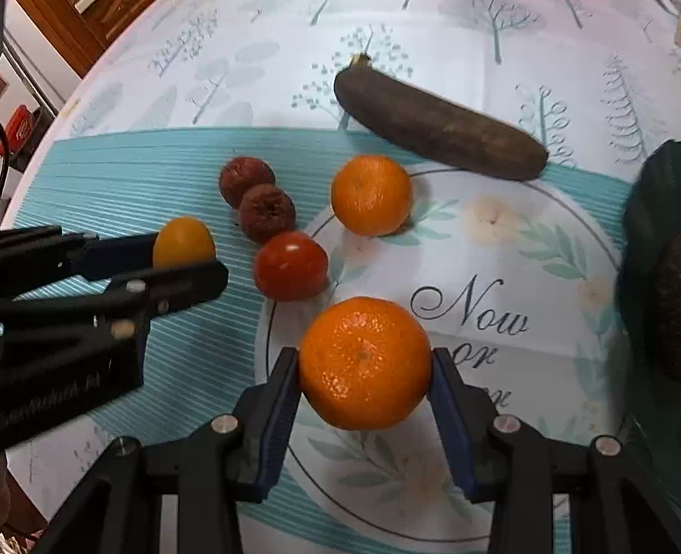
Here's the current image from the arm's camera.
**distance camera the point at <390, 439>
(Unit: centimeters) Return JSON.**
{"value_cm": 14.7}

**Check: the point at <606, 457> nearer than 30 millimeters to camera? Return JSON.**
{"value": false}

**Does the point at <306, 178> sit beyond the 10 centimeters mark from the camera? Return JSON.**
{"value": true}

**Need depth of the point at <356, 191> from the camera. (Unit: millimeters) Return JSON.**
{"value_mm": 155}

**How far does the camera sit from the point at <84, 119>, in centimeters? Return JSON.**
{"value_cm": 30.9}

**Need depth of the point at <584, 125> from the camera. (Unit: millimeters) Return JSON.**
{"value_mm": 173}

